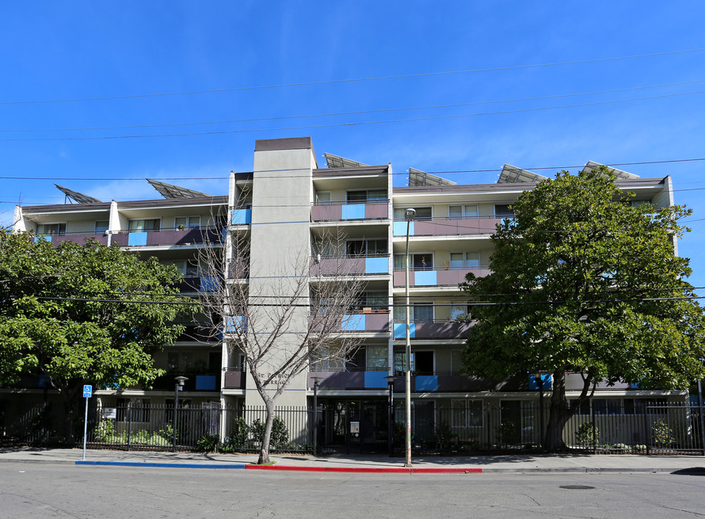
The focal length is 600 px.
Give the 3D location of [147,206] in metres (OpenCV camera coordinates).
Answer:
(-12.39, -3.21, 36.15)

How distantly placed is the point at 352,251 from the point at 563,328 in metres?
14.7

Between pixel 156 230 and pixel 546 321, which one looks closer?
pixel 546 321

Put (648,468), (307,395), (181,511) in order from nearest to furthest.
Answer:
(181,511) → (648,468) → (307,395)

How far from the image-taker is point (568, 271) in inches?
891

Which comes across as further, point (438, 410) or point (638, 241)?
point (438, 410)

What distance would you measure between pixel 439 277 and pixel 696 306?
1221 cm

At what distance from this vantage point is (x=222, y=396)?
31.0 metres

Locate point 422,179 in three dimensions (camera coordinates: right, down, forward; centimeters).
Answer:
(431, -492, 3711)

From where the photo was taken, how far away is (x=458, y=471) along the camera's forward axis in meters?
21.0

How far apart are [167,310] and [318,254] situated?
813 centimetres

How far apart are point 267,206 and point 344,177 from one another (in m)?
4.53

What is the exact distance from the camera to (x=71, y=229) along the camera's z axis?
38.5 metres

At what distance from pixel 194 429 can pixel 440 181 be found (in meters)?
20.1

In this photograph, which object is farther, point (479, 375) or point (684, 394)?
point (684, 394)

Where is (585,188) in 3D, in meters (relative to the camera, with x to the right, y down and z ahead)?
(9.28, -2.83, 24.12)

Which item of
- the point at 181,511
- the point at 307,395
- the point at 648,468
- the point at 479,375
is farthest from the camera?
the point at 307,395

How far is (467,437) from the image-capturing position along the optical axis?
30170 millimetres

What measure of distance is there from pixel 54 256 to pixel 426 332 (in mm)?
18314

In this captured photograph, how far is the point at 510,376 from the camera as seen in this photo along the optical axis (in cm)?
2783

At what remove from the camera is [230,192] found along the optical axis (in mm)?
32885

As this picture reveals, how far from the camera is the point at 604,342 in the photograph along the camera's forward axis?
20799 mm

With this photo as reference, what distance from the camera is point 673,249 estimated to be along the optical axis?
73.9ft
